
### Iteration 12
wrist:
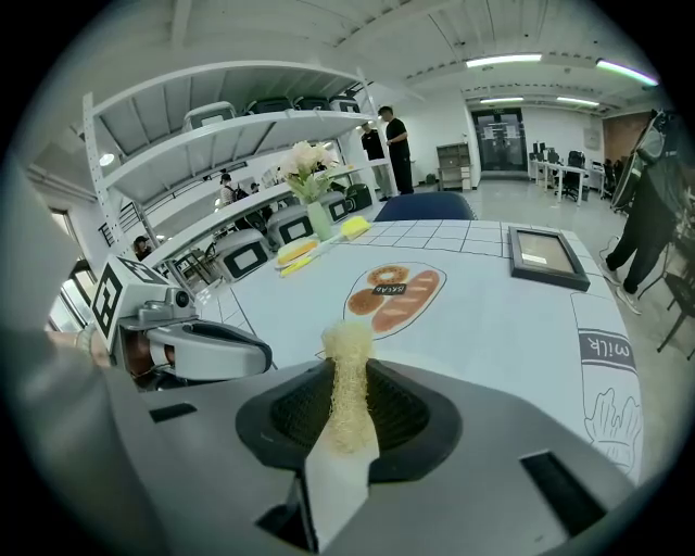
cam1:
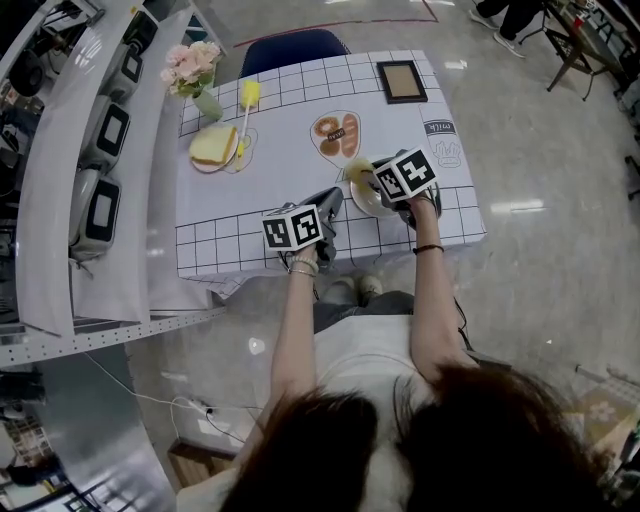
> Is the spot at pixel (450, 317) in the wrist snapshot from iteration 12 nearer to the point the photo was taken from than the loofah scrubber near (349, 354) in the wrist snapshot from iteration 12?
No

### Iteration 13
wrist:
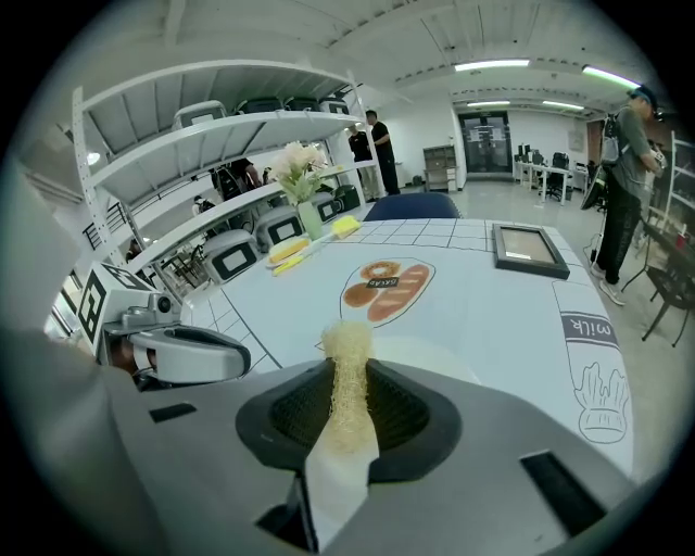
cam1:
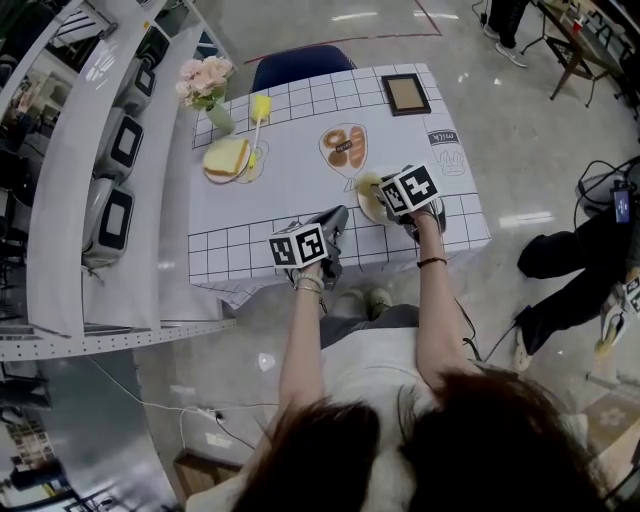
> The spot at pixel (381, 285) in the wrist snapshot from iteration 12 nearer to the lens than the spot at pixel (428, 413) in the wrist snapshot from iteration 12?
No
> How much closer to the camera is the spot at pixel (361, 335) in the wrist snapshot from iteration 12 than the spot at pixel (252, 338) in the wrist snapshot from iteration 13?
114mm
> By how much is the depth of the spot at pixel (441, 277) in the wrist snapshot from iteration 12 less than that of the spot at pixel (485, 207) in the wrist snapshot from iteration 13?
2128mm
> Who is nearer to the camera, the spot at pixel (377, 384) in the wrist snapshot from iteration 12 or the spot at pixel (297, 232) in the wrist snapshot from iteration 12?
The spot at pixel (377, 384) in the wrist snapshot from iteration 12
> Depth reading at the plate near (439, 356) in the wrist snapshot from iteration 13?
125mm
